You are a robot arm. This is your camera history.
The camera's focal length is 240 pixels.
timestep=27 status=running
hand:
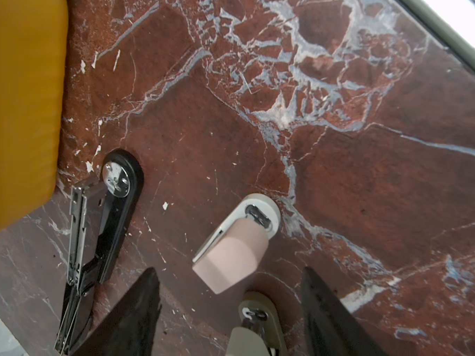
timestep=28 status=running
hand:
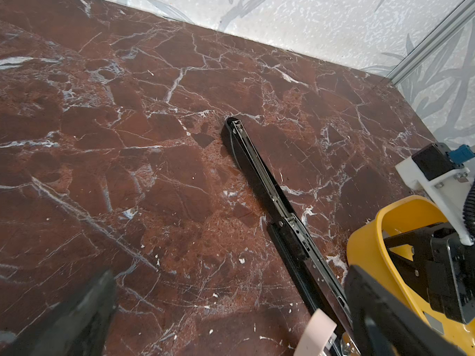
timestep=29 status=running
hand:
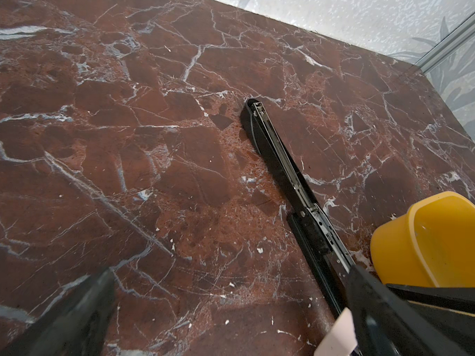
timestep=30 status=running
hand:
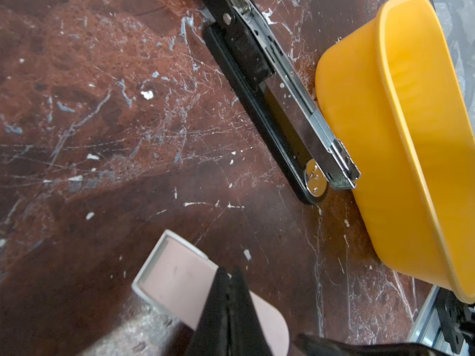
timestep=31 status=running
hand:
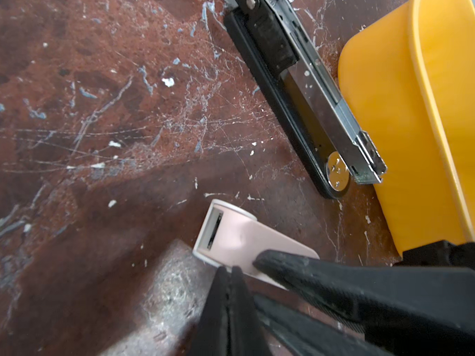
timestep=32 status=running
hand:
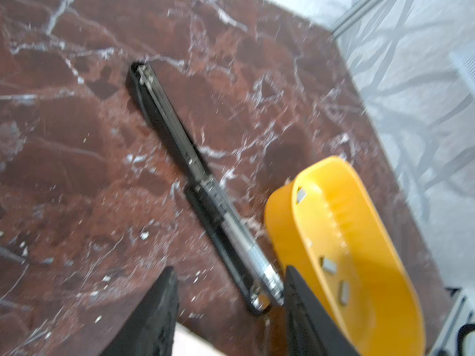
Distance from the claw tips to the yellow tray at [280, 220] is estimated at 7.6 in.
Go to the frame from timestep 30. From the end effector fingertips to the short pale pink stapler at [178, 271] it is 0.9 in.
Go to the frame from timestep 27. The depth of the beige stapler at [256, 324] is 6.5 in.
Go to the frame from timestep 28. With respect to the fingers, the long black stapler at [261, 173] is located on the right.
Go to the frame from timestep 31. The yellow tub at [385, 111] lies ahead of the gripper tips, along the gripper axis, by 4.1 in.
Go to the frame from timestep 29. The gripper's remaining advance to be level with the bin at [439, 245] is 6.6 in.
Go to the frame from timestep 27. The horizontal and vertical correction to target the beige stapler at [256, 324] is 0.8 in to the right and 3.6 in down.
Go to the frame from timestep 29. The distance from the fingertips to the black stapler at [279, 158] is 7.4 in.
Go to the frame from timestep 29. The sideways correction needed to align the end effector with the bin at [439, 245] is 11.5 in to the right.
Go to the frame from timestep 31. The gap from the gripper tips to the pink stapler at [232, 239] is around 0.7 in.
